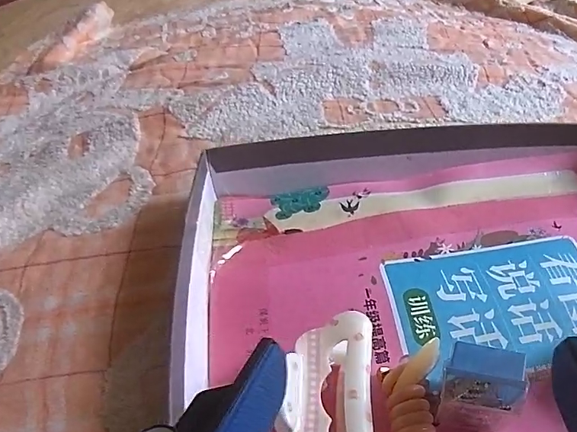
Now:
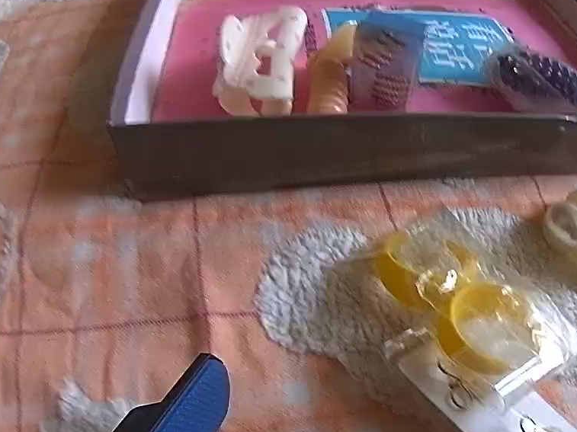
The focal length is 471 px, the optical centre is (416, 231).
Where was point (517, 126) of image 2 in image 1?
out of view
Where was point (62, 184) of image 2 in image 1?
out of view
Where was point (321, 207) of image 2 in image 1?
out of view
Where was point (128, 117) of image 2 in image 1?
out of view
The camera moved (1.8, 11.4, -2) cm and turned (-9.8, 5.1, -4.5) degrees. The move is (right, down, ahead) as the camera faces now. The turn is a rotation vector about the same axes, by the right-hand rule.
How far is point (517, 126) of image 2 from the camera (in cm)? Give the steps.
In image 1: out of view, so can't triangulate
Depth by eye: about 18.9 cm
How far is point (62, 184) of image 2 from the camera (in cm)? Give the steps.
In image 1: out of view, so can't triangulate
Depth by eye: about 15.6 cm
